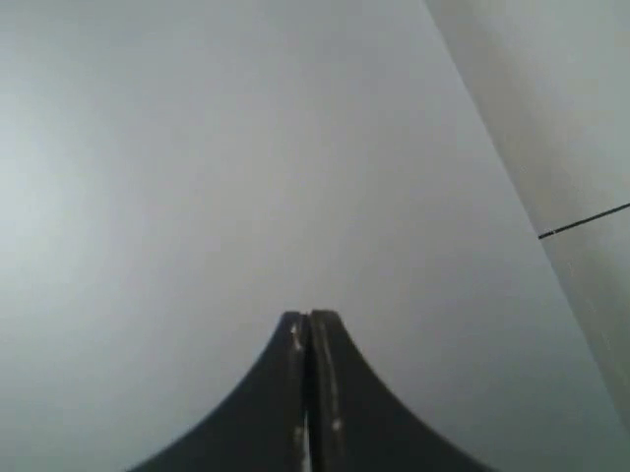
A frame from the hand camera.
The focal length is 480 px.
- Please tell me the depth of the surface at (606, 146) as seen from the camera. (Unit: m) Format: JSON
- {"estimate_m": 0.947}
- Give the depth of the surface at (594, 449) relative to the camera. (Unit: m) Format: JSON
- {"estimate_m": 0.941}
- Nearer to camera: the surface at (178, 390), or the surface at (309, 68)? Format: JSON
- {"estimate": "surface at (178, 390)"}
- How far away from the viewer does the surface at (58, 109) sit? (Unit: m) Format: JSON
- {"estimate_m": 0.749}
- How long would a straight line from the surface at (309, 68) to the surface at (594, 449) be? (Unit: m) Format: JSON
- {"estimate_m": 0.902}
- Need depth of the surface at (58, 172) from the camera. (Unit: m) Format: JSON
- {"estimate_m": 0.737}
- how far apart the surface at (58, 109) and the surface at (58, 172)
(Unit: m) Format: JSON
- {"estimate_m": 0.098}
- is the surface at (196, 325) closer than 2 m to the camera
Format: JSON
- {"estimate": true}
